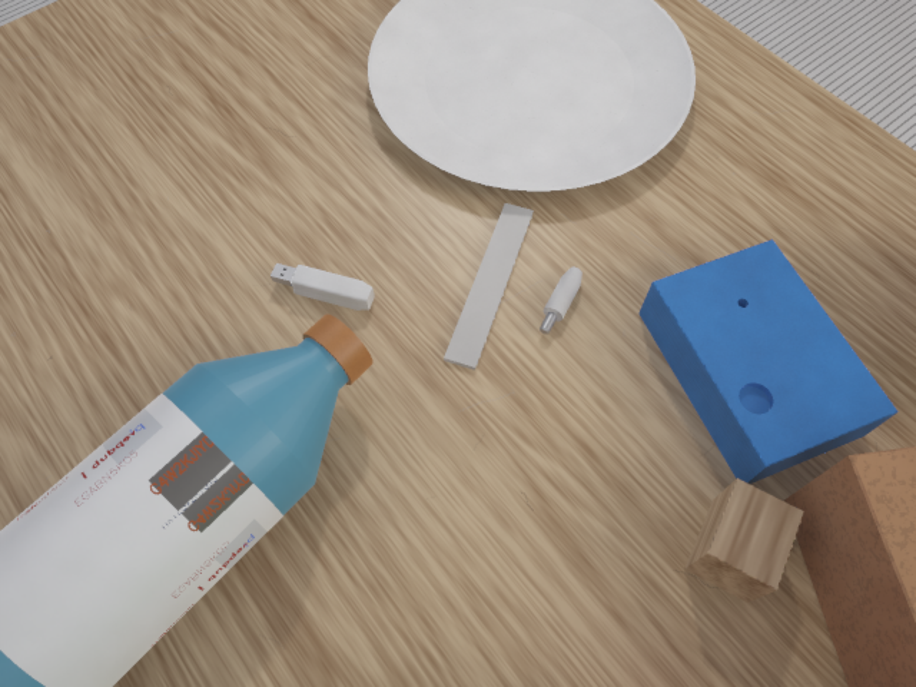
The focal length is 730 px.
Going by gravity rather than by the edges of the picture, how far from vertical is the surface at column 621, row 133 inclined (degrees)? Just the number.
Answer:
74
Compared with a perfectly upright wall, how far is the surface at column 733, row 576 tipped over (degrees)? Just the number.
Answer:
1
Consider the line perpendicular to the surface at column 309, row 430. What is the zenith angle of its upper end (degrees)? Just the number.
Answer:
66
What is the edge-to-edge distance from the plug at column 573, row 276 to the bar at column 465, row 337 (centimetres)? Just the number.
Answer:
2
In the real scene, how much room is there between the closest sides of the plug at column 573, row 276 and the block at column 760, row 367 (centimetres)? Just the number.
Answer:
3
